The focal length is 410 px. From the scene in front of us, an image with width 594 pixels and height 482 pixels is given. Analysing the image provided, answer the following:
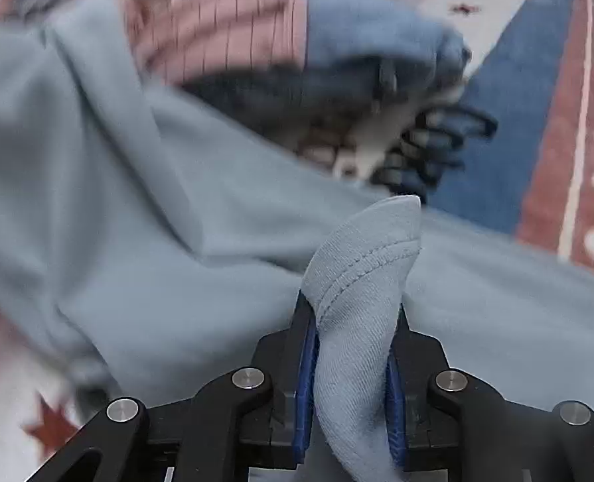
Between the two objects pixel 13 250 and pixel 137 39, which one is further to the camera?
pixel 137 39

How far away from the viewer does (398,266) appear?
10.7 cm

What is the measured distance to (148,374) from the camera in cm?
16.0

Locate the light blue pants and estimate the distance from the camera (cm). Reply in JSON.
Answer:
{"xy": [585, 342], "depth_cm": 14.0}

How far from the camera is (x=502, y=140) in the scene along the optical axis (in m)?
0.26

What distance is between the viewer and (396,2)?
0.27 meters

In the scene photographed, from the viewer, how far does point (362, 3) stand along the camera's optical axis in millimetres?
263

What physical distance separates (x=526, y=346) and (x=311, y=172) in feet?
0.50

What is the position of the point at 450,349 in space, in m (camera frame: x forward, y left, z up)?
(0.159, -0.063, -0.047)

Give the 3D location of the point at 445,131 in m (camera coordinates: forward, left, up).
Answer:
(0.276, -0.108, 0.079)

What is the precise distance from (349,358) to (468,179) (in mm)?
179

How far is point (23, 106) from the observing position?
0.16 metres

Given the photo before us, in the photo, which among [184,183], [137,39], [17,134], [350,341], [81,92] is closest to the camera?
[350,341]

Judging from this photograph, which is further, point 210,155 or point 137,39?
point 137,39

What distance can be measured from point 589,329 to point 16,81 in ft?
0.98

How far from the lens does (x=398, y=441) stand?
0.07 metres

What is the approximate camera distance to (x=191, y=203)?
0.22m

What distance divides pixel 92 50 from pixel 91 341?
149 millimetres
